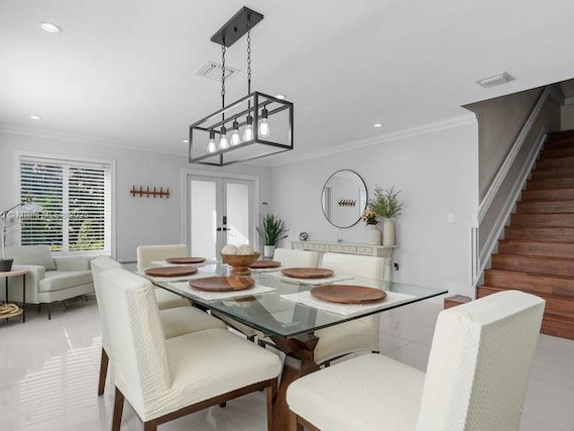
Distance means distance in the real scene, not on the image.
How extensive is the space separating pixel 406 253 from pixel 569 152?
2.83 metres

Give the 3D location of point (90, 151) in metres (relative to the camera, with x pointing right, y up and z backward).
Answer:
(-2.77, 0.89, -4.94)

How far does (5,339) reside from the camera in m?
3.09

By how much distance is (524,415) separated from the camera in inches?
75.9

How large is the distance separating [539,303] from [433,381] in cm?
43

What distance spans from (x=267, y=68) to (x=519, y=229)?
3703 mm

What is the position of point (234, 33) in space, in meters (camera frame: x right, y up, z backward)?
(-0.33, 1.14, -2.22)

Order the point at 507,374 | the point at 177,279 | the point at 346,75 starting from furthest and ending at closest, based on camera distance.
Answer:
the point at 346,75, the point at 177,279, the point at 507,374

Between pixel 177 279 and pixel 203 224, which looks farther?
pixel 203 224

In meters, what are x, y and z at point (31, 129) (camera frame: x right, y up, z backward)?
(-3.24, 1.09, -4.44)

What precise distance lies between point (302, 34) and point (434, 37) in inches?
34.3

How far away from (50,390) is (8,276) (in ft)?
6.60

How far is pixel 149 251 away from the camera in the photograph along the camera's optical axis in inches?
127

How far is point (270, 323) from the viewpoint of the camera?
1292mm

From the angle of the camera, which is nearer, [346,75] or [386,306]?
[386,306]

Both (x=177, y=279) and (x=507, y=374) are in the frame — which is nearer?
(x=507, y=374)

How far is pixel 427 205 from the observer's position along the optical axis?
14.7 ft

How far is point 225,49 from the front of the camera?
2.46m

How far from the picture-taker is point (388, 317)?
3.83 metres

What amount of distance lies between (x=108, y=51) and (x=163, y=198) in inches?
130

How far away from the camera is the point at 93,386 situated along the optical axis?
226 centimetres

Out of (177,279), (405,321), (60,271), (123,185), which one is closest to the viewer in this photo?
(177,279)

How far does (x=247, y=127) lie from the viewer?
7.18ft
